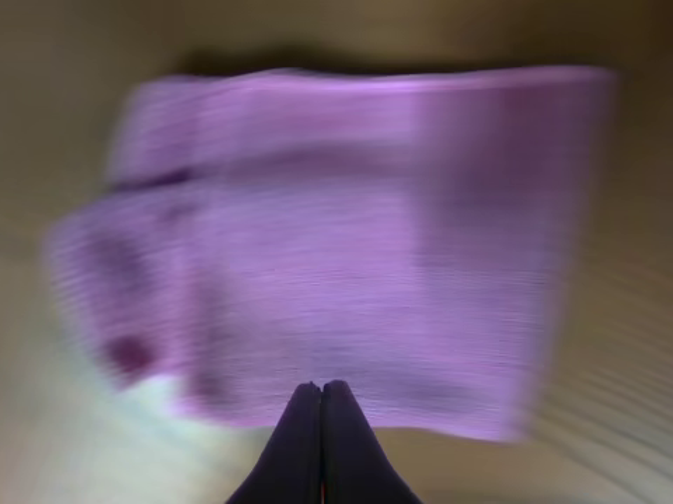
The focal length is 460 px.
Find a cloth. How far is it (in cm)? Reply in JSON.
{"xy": [324, 238], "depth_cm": 17.9}
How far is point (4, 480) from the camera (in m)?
0.244
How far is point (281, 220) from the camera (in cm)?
17.8
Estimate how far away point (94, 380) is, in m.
0.214
